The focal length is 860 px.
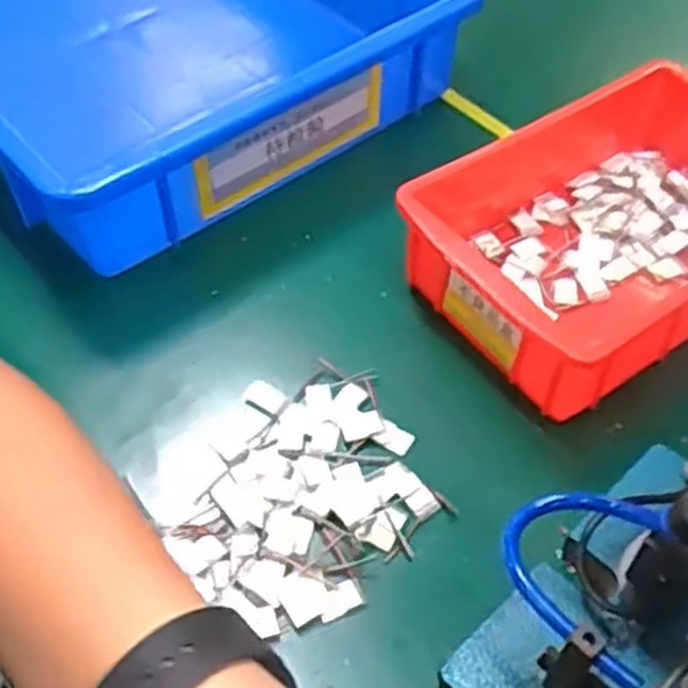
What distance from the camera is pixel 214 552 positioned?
0.359 m

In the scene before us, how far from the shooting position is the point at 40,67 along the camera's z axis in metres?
0.560

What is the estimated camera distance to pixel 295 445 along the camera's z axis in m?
0.398

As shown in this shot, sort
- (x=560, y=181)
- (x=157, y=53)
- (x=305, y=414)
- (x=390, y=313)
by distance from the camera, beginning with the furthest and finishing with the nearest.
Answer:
(x=157, y=53) → (x=560, y=181) → (x=390, y=313) → (x=305, y=414)

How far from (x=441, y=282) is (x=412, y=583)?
0.152 meters

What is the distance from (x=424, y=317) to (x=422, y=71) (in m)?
0.165

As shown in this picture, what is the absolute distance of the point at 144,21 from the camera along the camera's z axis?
0.607m

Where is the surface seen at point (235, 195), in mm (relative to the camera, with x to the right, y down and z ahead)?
(-60, -82, 482)

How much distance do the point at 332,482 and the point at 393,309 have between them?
0.361 feet

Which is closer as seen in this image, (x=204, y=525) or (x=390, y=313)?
(x=204, y=525)

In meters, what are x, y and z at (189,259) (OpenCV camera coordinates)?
(-0.086, -0.047, 0.481)

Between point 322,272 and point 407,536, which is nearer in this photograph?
point 407,536

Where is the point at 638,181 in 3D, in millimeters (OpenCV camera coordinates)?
(168, -92, 497)

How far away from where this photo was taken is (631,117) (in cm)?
50.1

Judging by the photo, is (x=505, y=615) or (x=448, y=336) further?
(x=448, y=336)

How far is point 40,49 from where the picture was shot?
56.6 cm

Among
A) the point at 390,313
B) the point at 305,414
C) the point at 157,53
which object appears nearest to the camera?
the point at 305,414

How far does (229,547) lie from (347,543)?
50mm

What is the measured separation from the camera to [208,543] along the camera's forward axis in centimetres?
36.1

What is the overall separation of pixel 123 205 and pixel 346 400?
0.468 feet

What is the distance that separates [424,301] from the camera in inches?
17.87

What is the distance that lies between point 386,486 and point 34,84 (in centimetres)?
36.0

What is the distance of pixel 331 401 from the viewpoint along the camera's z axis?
41.4 centimetres
